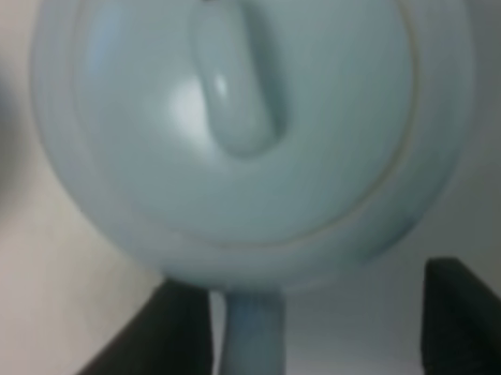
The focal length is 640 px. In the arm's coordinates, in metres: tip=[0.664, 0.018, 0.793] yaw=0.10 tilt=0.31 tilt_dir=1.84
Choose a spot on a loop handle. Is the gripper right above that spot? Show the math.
Loop handle: pixel (252, 341)
Going straight down, the gripper lands at: (312, 241)
Offset right in the image ≈ -0.008 m
Offset up in the image ≈ -0.002 m
Image right, in the arm's axes = (cos(yaw), sin(yaw)) = (cos(0.10), sin(0.10)) = (0.995, 0.100)
Image up, in the arm's axes = (-sin(yaw), cos(yaw)) = (-0.100, 0.995)
Move = offset right · image right + offset up · image up = -0.008 · (0.995, 0.100) + (-0.002) · (-0.100, 0.995) = (-0.008, -0.003) m
New position = tip + move = (0.664, 0.018) + (-0.008, -0.003) = (0.656, 0.015) m
Distance to move = √((-0.008)² + (-0.003)²) = 0.009 m
Lined up (within 0.02 m)? 0.009 < 0.02, so yes
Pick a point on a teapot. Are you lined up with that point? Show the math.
Teapot: pixel (254, 74)
Going straight down, the gripper lands at: (312, 241)
Offset right in the image ≈ -0.006 m
Offset up in the image ≈ 0.041 m
Image right, in the arm's axes = (cos(yaw), sin(yaw)) = (cos(0.10), sin(0.10)) = (0.995, 0.100)
Image up, in the arm's axes = (-sin(yaw), cos(yaw)) = (-0.100, 0.995)
Move = offset right · image right + offset up · image up = -0.006 · (0.995, 0.100) + 0.041 · (-0.100, 0.995) = (-0.010, 0.040) m
New position = tip + move = (0.664, 0.018) + (-0.010, 0.040) = (0.654, 0.058) m
Distance to move = √((-0.010)² + 0.040²) = 0.041 m
Lined up (within 0.02 m)? 0.041 ≥ 0.02, so no
